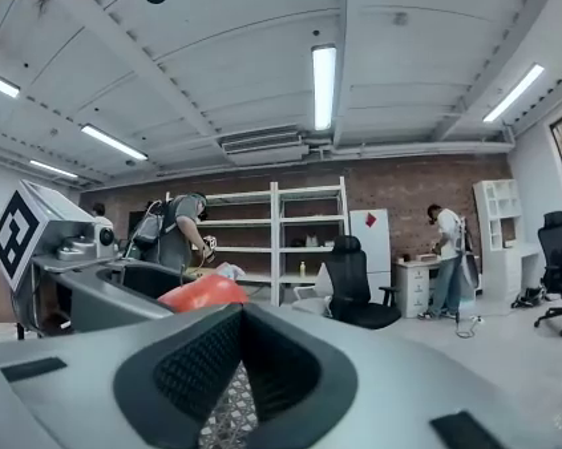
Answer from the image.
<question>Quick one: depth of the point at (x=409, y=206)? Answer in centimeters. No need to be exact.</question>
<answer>Looks like 298 cm.</answer>
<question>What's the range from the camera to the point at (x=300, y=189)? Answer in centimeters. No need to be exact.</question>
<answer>About 266 cm.</answer>
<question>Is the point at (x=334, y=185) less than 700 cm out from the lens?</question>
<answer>yes</answer>
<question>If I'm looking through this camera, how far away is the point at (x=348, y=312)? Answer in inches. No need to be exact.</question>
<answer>That's 65 in.</answer>
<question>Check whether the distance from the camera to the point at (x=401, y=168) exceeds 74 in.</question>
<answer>yes</answer>
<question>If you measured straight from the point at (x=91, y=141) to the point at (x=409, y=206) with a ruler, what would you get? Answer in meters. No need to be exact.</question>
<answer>About 5.35 m, straight-line.</answer>
